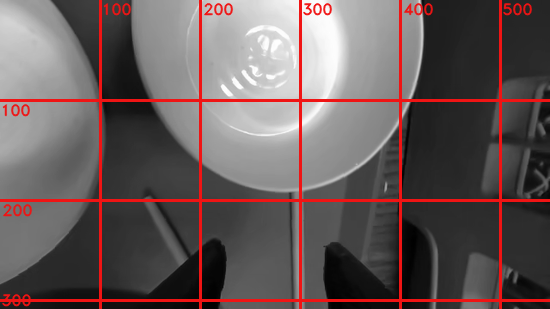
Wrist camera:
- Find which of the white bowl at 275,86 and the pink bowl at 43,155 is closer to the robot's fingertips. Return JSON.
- {"value": "white bowl"}
